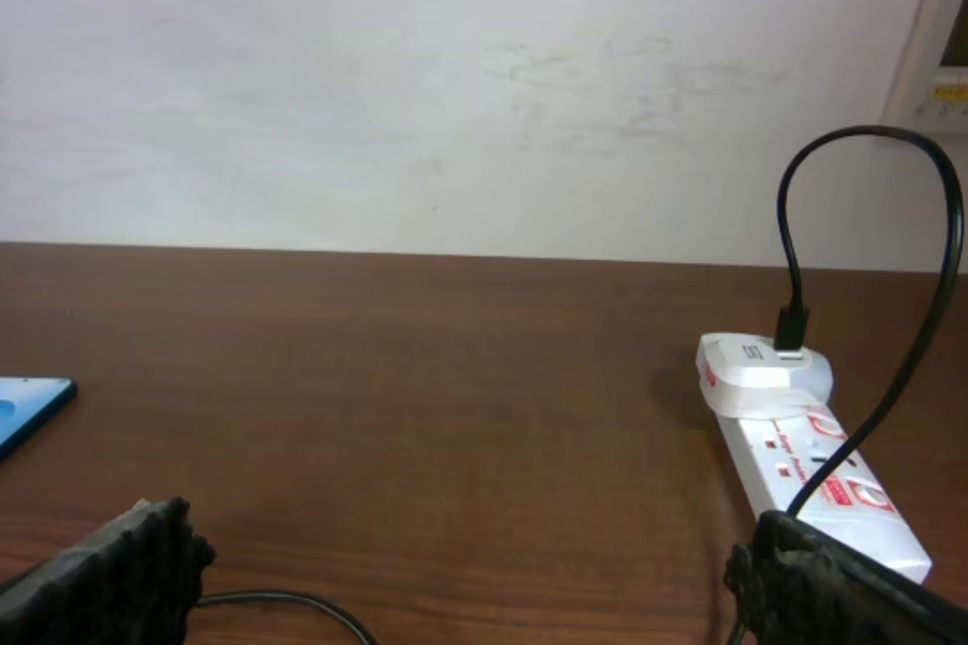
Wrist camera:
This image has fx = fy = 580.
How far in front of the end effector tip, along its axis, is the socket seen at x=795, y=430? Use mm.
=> 211 mm
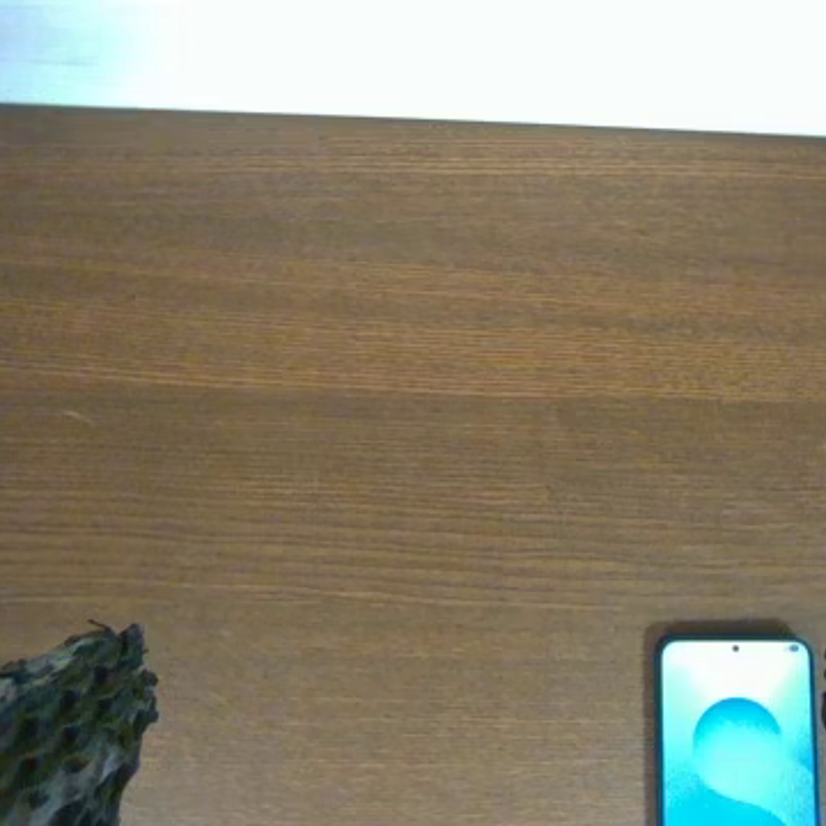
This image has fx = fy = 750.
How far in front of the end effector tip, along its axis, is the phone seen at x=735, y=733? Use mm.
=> 179 mm
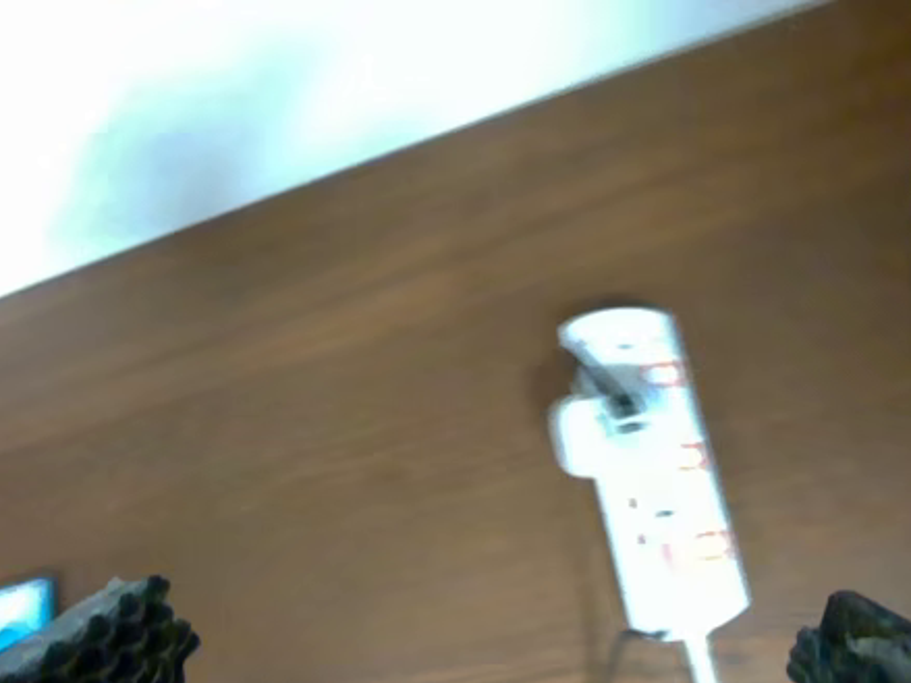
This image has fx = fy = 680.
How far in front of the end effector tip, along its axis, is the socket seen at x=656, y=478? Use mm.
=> 281 mm
